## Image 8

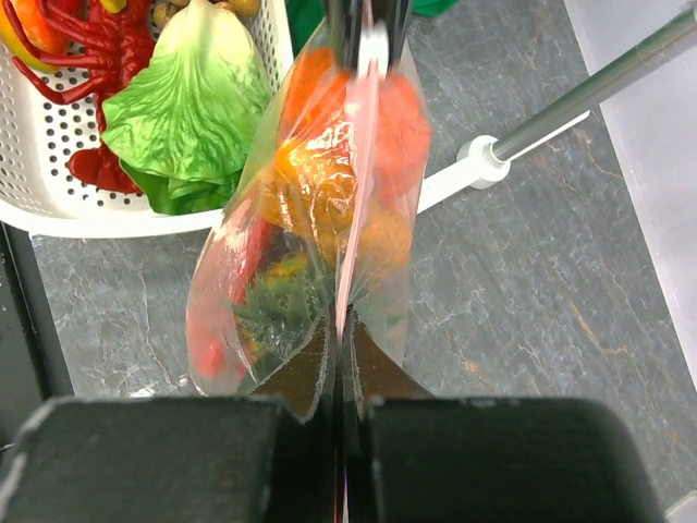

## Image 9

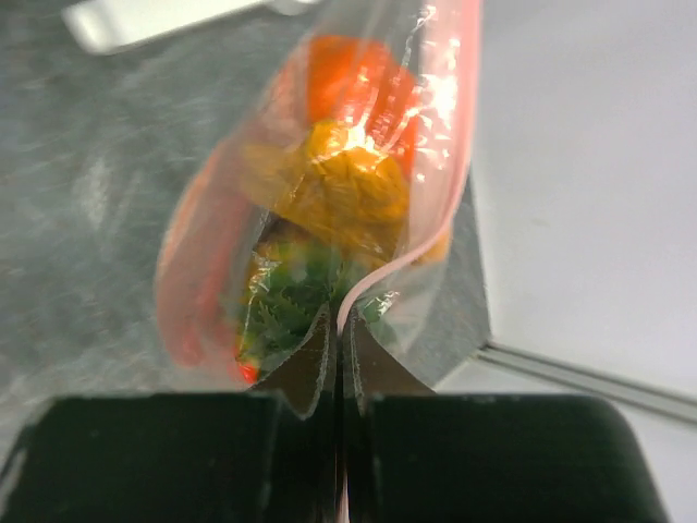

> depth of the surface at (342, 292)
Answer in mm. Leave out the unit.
140
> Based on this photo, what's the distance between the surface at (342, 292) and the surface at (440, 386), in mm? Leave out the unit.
530
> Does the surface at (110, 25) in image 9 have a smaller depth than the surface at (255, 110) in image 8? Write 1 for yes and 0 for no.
1
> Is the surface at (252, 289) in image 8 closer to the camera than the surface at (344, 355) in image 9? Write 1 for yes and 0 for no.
0
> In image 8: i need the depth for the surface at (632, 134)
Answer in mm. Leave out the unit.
586
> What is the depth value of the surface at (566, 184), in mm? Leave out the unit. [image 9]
509
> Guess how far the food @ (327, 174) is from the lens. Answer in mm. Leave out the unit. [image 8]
145
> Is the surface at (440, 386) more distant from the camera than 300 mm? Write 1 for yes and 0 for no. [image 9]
1
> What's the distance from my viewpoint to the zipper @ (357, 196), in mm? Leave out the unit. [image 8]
142
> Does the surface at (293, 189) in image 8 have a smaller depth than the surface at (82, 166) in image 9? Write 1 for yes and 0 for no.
1
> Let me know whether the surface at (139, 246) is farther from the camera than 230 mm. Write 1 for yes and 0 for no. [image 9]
1
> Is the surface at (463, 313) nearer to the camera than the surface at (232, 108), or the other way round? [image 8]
surface at (232, 108)
